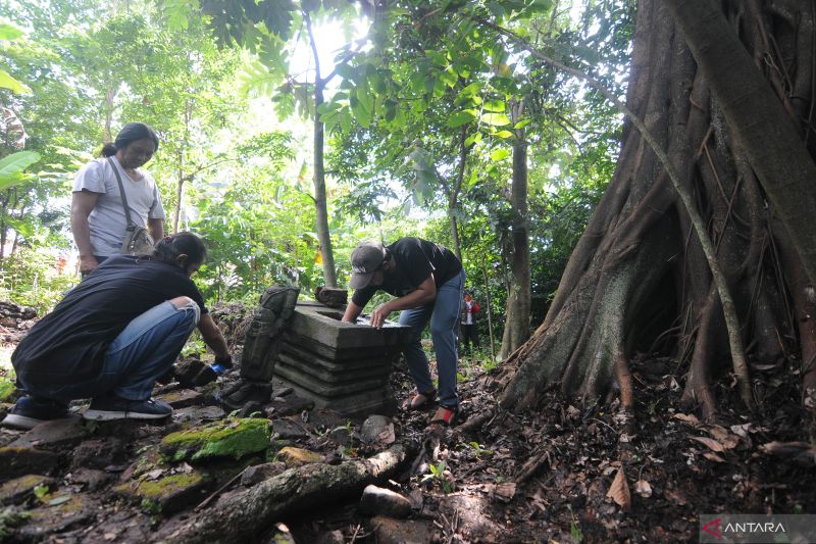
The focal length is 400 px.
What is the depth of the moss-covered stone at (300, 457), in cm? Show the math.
Endpoints: (276, 457), (324, 457)
True size ~ 26.3 cm
Apparent size = 324 - 276 = 48 px
Distance = focal length * true size / apparent size = 400 * 26.3 / 48 = 219.2 cm
